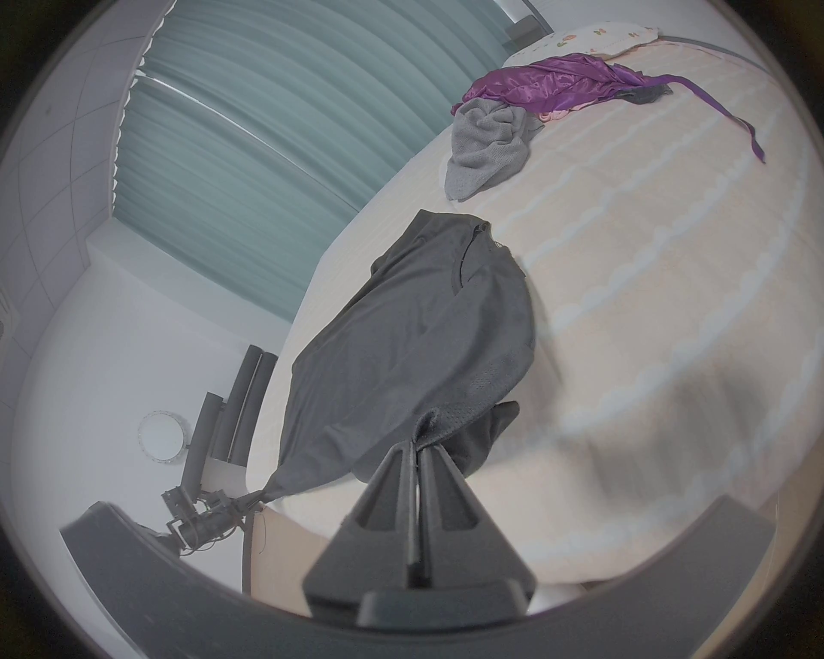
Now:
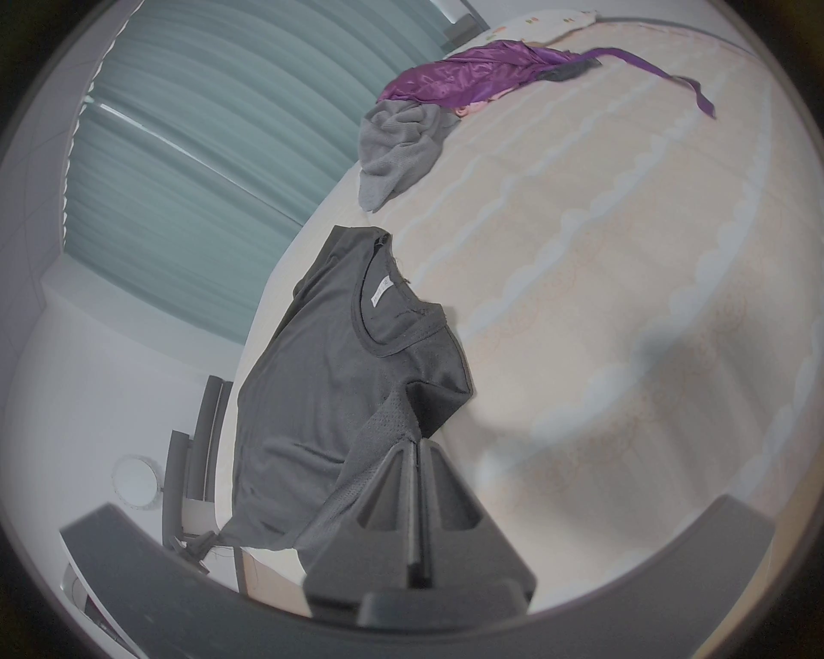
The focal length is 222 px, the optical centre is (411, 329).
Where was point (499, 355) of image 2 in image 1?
[609, 329]
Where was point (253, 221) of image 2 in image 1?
[310, 202]
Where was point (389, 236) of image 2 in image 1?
[488, 224]
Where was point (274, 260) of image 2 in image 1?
[326, 241]
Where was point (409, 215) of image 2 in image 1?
[507, 208]
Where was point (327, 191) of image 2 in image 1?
[385, 179]
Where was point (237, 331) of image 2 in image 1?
[284, 307]
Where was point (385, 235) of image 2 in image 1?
[484, 223]
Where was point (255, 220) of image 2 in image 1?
[313, 201]
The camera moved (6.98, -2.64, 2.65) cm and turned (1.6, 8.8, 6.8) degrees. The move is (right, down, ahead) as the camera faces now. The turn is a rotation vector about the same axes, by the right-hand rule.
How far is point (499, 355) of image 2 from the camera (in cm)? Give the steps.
Match in image 1: (609, 329)
Lens distortion: too large to triangulate
Estimated depth ≈ 11.9 cm
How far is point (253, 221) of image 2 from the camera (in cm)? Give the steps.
Match in image 1: (310, 202)
Lens distortion: too large to triangulate
Estimated depth ≈ 132.5 cm
